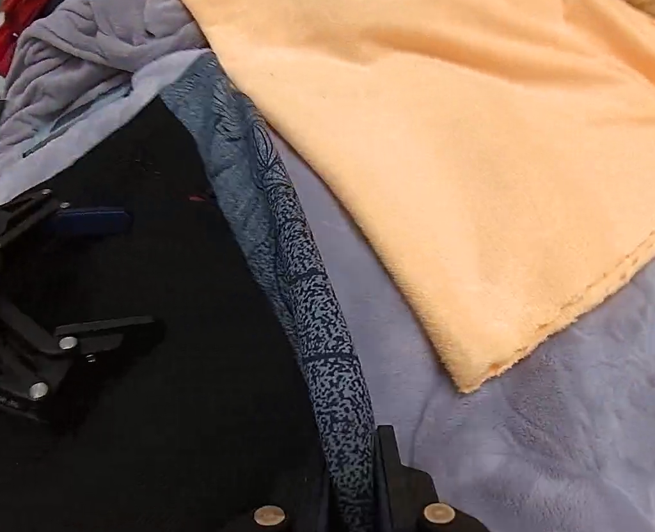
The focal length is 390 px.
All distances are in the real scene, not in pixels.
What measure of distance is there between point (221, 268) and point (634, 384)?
0.586ft

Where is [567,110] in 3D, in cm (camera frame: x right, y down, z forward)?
(14.4, -10.4, 19.8)

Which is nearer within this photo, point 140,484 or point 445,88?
point 140,484

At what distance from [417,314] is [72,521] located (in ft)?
0.550

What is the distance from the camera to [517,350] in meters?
0.118

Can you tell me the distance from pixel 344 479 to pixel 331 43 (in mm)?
312

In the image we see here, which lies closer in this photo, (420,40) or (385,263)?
(385,263)

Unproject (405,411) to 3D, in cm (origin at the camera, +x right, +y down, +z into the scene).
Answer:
(2.6, 4.8, 12.3)

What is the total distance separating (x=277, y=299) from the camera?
15.6cm

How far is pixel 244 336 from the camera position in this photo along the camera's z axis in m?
0.152

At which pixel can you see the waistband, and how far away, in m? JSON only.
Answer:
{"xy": [322, 314], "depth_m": 0.132}

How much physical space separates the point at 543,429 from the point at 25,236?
0.265m

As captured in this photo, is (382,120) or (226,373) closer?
(226,373)

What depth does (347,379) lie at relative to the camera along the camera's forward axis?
0.388 feet

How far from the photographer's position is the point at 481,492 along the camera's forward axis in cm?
10.4

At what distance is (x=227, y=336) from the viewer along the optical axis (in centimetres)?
15.4

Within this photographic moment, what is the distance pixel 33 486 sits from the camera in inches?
4.77

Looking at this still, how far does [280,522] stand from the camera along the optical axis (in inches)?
2.71
